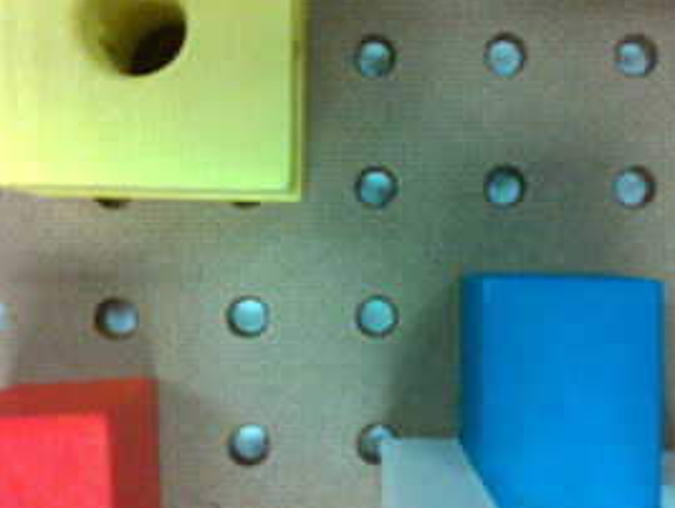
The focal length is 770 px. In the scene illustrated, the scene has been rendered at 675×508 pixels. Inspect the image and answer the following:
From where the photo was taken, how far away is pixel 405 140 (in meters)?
0.151

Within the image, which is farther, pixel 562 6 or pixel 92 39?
pixel 562 6

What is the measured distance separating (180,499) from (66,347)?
3.7 cm

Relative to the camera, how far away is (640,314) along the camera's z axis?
0.122 m

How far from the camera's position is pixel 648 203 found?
0.151 meters

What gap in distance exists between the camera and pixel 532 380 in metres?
0.123

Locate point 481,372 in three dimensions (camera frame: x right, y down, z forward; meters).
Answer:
(0.023, 0.019, 0.125)

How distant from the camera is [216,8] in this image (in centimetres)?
12.1

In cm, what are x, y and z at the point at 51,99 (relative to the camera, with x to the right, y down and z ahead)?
(-4.3, -2.3, 12.1)

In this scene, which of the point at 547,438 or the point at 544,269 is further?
the point at 544,269

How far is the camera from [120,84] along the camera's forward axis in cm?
12.1

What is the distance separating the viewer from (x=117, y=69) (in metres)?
0.136

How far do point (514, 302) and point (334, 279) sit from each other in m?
0.040

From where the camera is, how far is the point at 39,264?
0.502 feet

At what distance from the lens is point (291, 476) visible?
15.3 centimetres

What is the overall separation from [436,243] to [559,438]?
0.046m

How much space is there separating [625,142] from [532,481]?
0.226 ft

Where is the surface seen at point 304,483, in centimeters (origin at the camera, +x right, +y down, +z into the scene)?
(-0.6, 4.5, 15.3)

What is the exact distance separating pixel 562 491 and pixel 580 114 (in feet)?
0.235

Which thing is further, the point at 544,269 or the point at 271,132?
the point at 544,269
